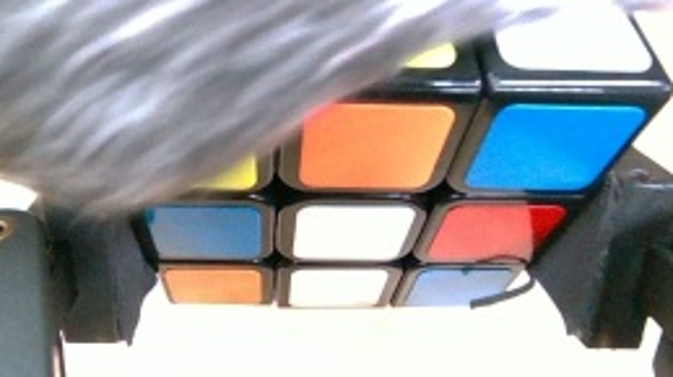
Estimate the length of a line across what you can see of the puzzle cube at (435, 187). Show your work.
Real size ~ 7.6 cm
Opposite edges: (223, 303), (657, 68)
Size in the image = sqrt((657 - 223)**2 + (303 - 68)**2) = 494 px
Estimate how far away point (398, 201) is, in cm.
8.1
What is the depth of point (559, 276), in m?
0.085
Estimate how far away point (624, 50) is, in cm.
6.7
